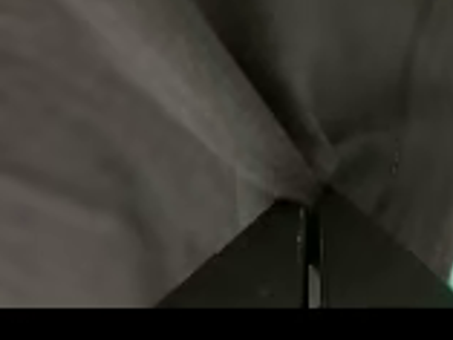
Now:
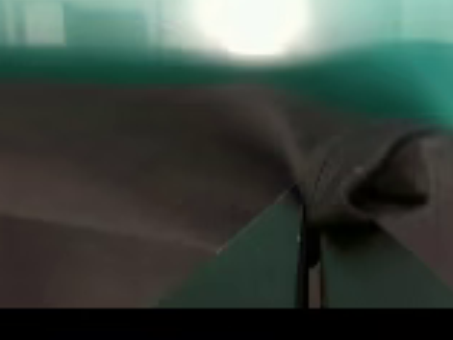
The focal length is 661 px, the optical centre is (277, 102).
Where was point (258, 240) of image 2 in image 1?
on the gripper
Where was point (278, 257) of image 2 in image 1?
on the gripper
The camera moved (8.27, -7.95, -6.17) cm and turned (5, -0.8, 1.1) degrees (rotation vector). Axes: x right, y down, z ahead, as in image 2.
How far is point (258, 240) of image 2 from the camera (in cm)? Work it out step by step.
Same point in image 1: it moves with the camera, so can't triangulate
Depth by eye ~ 12.8 cm
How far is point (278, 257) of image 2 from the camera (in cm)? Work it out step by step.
Same point in image 1: it moves with the camera, so can't triangulate
Depth by eye ~ 12.2 cm
